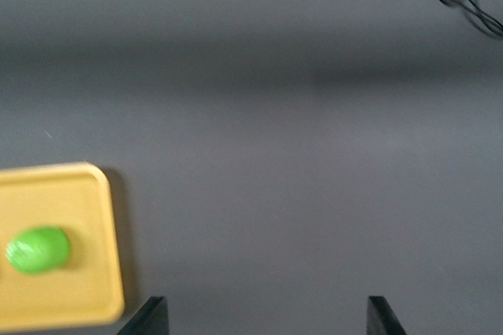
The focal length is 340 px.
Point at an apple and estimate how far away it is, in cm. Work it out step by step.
Pixel: (38, 249)
Edge pixels: (32, 228), (44, 271)
Size in the image = sqrt((44 - 32)^2 + (271 - 228)^2) = 45 px
Real size: about 7.2 cm
Distance from the camera = focal length * real size / size in the image = 340 * 7.2 / 45 = 54.4 cm
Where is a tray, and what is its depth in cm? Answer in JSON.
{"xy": [101, 240], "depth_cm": 58.5}
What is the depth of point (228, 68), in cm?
55.9
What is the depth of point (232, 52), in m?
0.557
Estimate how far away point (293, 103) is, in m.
0.562
